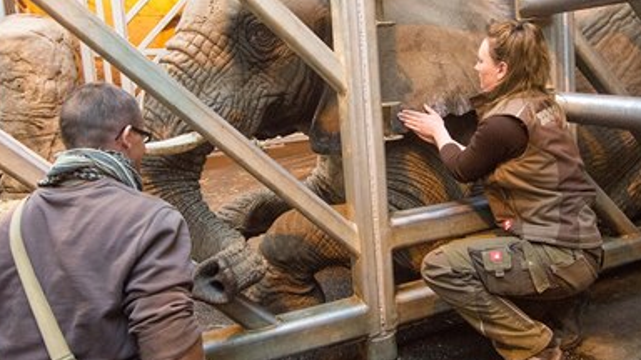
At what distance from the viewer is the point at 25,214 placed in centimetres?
168

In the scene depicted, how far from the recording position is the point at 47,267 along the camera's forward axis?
1.64m

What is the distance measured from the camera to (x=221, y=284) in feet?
7.88

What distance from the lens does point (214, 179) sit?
903 cm

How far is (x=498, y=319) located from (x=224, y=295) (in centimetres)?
107

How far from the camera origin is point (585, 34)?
3.74 meters

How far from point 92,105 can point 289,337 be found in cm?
131

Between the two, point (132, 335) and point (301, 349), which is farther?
point (301, 349)

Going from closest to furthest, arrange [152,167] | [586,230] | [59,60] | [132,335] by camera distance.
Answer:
[132,335] < [586,230] < [152,167] < [59,60]

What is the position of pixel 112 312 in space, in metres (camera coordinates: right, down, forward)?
(-0.50, 0.32, 1.64)

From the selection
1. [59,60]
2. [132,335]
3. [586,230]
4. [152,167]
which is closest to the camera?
[132,335]

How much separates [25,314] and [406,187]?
1.95 meters

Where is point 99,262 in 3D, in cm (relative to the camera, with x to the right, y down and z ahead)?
(-53, 20, 162)

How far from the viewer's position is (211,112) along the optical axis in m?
2.43

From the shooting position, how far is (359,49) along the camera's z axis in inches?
105

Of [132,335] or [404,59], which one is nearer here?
[132,335]

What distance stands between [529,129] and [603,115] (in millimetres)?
285

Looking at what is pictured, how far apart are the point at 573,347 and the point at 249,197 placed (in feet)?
6.89

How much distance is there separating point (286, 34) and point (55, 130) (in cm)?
795

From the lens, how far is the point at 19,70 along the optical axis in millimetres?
9107

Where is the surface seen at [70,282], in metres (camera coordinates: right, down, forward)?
(-0.60, 0.25, 1.63)

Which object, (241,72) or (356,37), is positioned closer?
(356,37)

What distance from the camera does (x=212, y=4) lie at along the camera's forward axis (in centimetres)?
314
